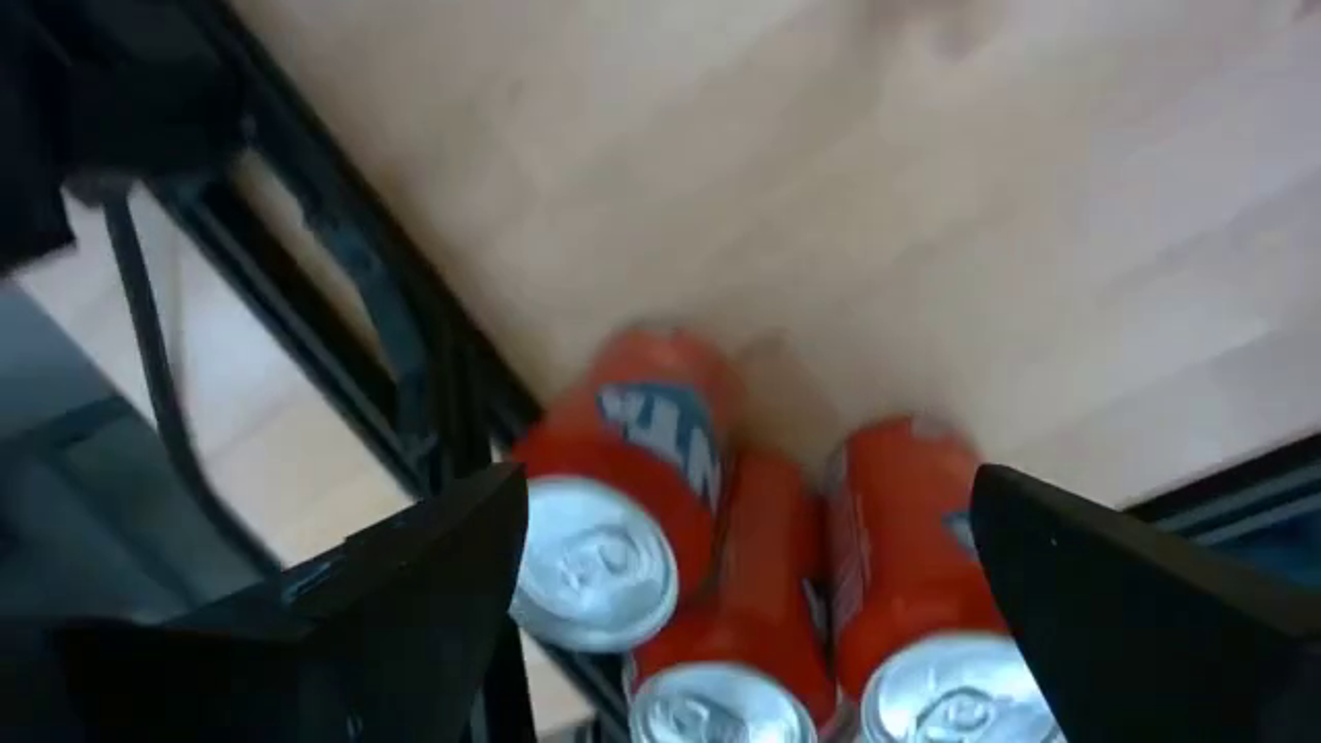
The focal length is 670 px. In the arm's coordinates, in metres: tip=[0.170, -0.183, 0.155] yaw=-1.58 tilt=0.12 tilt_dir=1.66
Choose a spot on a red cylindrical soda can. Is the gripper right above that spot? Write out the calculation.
Red cylindrical soda can: at (727, 680)
Where the gripper would land: (744, 276)
Gap right in the picture ≈ 0.001 m
Gap up in the picture ≈ -0.093 m
Picture right, in the arm's axes = (cos(yaw), sin(yaw)) = (cos(-1.58), sin(-1.58)) = (-0.009, -1.000)
Picture up, in the arm's axes = (-sin(yaw), cos(yaw)) = (1.000, -0.009)
Move = gap right × picture right + gap up × picture up = 0.001 × (-0.009, -1.000) + (-0.093) × (1.000, -0.009) = (-0.093, 0.000) m
Goal = tip + move = (0.170, -0.183) + (-0.093, 0.000) = (0.077, -0.183) m
Distance to move = √((-0.093)² + 0.000²) = 0.093 m
Lined up (within 0.02 m)? 0.093 ≥ 0.02, so no
